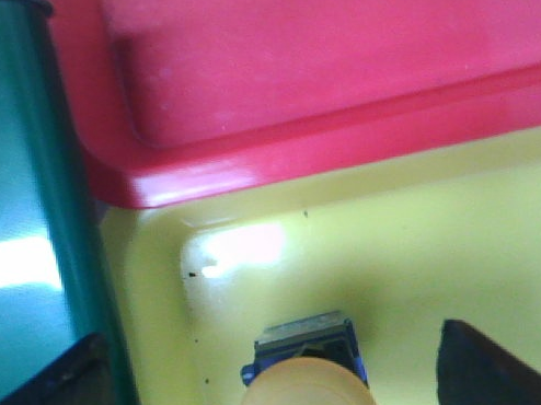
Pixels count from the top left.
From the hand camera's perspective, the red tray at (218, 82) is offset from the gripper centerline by 5 centimetres up.
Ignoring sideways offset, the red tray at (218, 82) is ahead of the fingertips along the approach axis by 12 centimetres.
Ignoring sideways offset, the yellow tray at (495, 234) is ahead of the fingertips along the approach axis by 10 centimetres.
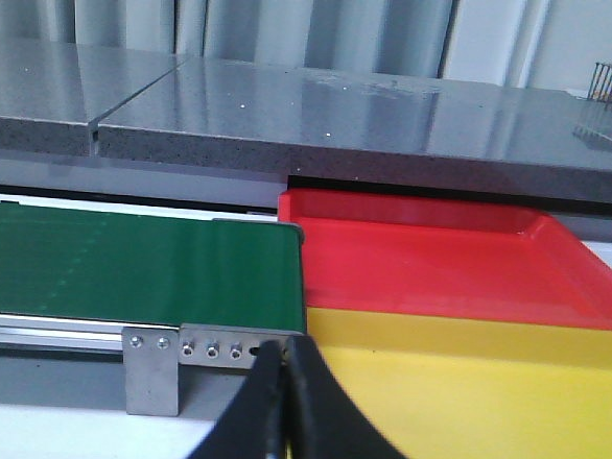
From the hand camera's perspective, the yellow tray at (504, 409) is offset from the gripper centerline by 17 centimetres down.
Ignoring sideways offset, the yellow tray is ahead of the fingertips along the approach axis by 20 centimetres.
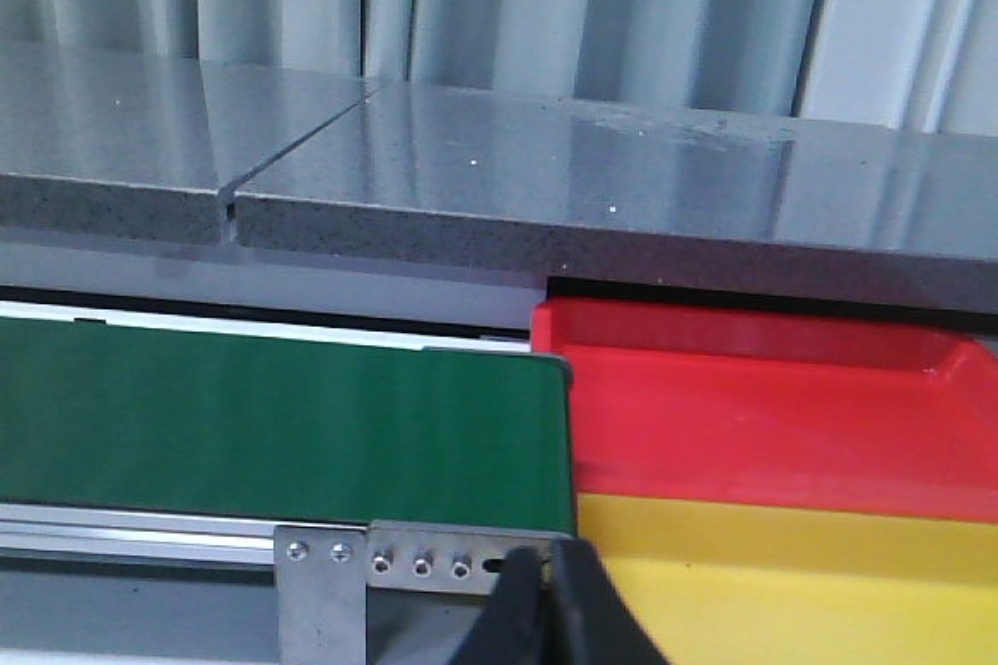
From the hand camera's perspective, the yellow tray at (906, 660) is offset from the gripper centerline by 17 centimetres down.
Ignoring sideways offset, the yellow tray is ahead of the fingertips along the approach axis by 20 centimetres.
